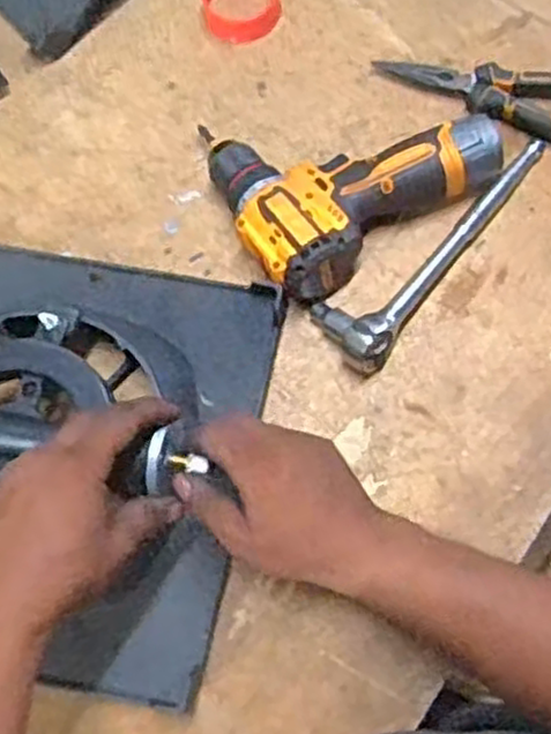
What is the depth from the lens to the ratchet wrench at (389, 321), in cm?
63.4
